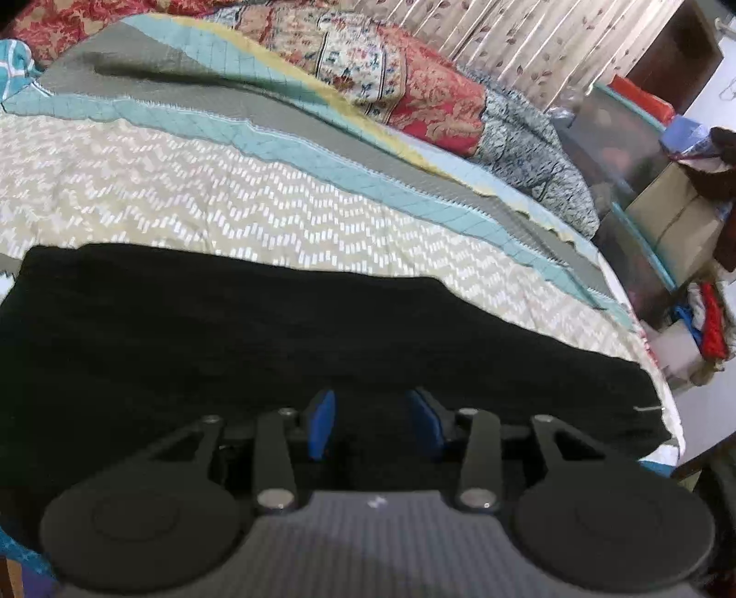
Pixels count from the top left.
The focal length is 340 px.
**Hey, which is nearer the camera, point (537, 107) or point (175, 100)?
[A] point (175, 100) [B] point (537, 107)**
[A] point (175, 100)

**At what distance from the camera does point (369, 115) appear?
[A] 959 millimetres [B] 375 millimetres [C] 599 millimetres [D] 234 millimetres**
[C] 599 millimetres

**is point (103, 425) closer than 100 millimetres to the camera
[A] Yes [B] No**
[B] No

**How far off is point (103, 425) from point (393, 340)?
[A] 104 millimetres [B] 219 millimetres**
[B] 219 millimetres

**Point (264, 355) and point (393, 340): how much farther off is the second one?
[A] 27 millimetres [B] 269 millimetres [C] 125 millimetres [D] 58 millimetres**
[D] 58 millimetres

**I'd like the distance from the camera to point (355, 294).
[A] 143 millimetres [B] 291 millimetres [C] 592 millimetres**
[B] 291 millimetres

